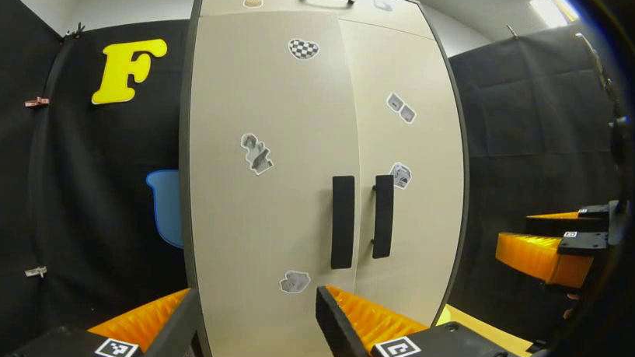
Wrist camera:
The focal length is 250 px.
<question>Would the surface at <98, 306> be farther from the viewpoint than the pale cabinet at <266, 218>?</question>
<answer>yes</answer>
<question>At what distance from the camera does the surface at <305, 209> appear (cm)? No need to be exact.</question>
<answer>33 centimetres, roughly.</answer>
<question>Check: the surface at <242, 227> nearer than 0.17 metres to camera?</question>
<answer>no</answer>
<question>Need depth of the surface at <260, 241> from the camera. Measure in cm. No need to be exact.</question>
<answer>About 32 centimetres.</answer>
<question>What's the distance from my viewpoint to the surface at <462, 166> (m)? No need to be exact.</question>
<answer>The camera is 0.42 metres from the surface at <462, 166>.</answer>
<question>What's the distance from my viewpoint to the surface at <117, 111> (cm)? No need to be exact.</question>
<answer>Depth: 62 centimetres.</answer>
